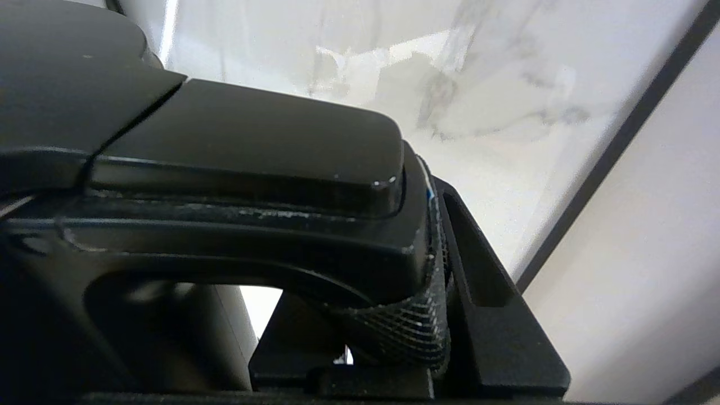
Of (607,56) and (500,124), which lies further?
(500,124)

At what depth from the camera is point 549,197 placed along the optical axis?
303 mm

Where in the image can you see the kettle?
[236, 145]

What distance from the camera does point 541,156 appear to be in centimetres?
28.6

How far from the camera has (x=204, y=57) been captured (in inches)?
16.43

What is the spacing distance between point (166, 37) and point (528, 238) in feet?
1.524

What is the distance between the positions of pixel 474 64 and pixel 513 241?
0.163 meters

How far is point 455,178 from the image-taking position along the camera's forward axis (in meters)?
0.326

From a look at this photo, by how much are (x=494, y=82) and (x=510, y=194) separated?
0.097 m

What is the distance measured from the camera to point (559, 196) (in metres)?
0.297

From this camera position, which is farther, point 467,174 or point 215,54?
point 215,54

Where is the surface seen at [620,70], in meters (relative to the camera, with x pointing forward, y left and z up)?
(0.218, -0.156, 0.080)

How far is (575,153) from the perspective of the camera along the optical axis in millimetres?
265

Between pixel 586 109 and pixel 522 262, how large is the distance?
6.15 inches

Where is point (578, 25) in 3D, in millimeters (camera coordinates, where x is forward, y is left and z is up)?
(215, -129, 107)

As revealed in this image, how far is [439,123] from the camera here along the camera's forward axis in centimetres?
31.1

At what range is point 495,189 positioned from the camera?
0.317m
